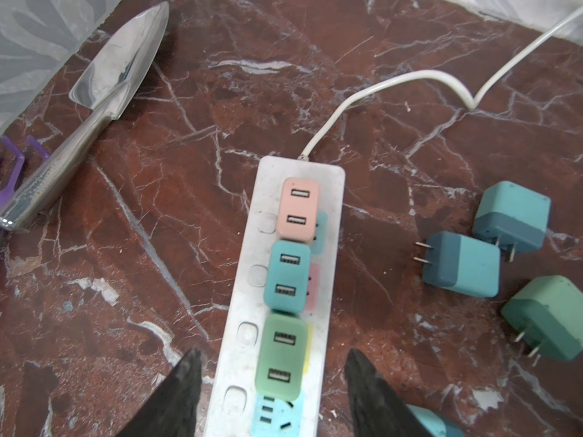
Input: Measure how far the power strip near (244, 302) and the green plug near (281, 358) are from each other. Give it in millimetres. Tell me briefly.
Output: Approximately 62 mm.
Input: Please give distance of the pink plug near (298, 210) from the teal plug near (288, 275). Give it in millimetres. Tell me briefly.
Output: Just about 40 mm.
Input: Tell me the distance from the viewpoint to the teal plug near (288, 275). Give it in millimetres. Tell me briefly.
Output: Its depth is about 154 mm.
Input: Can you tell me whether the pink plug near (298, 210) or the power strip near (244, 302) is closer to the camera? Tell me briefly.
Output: The closer one is the pink plug.
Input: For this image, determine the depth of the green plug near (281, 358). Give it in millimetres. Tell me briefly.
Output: It's 141 mm away.
